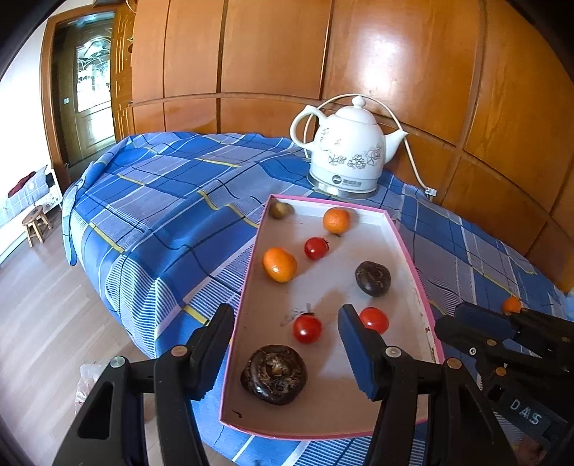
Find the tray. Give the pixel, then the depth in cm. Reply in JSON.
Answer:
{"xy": [398, 257], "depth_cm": 26.9}

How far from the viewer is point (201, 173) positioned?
442 mm

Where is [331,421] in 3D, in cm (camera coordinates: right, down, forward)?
(3.7, 13.7, 13.4)

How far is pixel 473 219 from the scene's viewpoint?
1.458 ft

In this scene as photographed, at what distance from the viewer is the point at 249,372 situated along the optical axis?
144mm

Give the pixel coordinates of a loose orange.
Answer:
[512, 305]

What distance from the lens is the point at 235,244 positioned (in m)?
0.28

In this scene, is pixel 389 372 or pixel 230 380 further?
pixel 230 380

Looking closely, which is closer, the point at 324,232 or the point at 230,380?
the point at 230,380

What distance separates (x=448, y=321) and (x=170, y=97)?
1127mm

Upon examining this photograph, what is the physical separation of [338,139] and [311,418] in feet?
1.32

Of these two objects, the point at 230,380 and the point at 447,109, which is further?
the point at 447,109

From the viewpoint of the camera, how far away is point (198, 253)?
9.50 inches

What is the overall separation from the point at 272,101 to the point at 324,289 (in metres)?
0.60

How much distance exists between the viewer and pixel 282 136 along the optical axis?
0.62 m

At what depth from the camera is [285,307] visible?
0.22 metres

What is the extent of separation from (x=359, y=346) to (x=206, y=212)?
310 mm

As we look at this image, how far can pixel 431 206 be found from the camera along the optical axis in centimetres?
44.3

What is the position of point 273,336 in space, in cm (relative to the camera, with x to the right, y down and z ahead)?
(-1.0, 7.9, 19.1)
